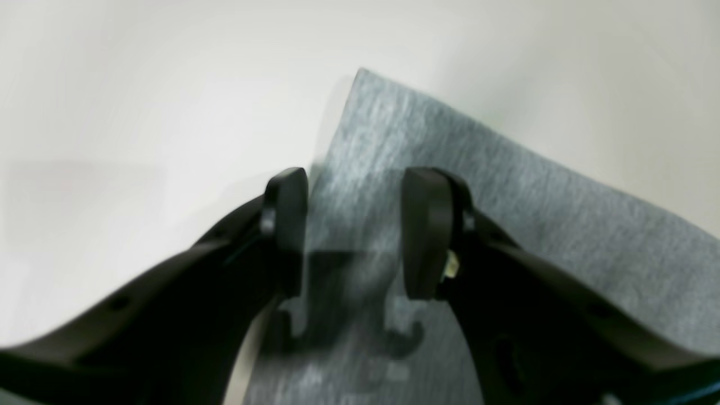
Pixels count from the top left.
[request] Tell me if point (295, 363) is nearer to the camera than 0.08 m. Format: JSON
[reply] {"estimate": false}
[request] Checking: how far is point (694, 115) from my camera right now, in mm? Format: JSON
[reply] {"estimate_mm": 160}
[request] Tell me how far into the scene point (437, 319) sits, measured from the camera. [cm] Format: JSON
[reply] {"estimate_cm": 13.2}
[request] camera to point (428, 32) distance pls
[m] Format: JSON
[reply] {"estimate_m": 0.127}
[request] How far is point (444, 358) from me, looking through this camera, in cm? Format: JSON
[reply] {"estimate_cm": 13.2}
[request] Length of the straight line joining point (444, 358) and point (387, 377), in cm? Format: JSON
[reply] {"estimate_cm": 2.6}
